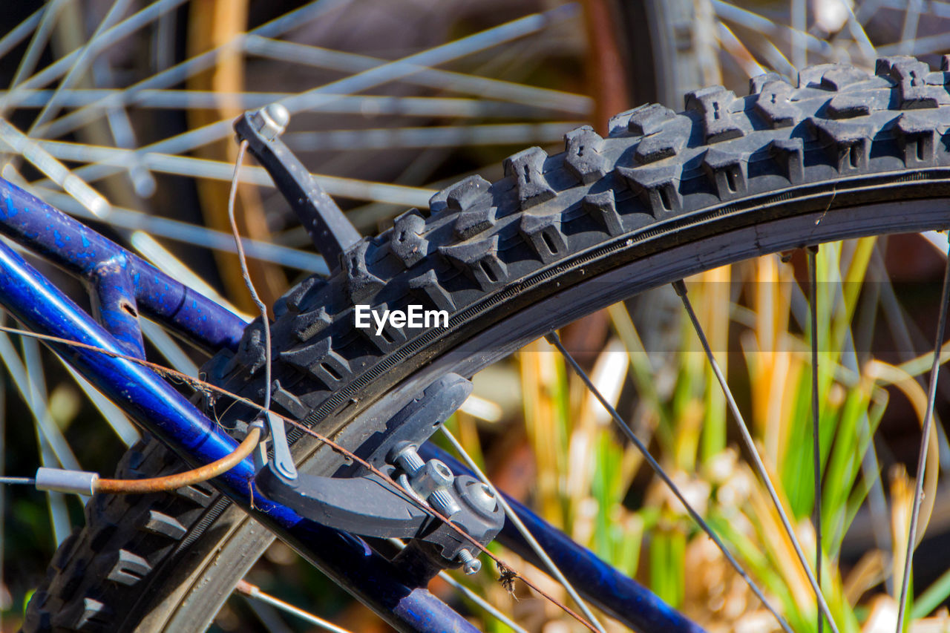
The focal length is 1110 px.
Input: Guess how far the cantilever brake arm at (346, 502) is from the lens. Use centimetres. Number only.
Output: 49.9
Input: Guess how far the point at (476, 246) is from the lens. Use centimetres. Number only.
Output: 54.1
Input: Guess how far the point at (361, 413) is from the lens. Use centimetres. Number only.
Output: 56.2
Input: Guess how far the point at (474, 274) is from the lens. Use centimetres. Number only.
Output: 54.4
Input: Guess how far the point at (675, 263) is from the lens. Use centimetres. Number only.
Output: 55.4
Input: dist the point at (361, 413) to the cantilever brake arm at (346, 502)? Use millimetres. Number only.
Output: 72
